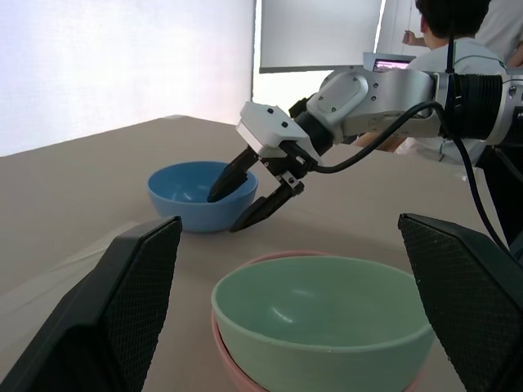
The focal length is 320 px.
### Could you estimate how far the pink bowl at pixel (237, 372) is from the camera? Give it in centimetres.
Roughly 19 cm.

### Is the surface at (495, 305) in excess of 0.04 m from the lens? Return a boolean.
True

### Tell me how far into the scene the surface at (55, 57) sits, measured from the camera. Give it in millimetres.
Roughly 773 mm.

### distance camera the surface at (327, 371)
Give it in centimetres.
Roughly 16 cm.

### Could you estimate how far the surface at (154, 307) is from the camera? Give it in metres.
Roughly 0.08 m.

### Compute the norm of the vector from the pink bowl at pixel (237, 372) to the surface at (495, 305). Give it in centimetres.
Roughly 16 cm.

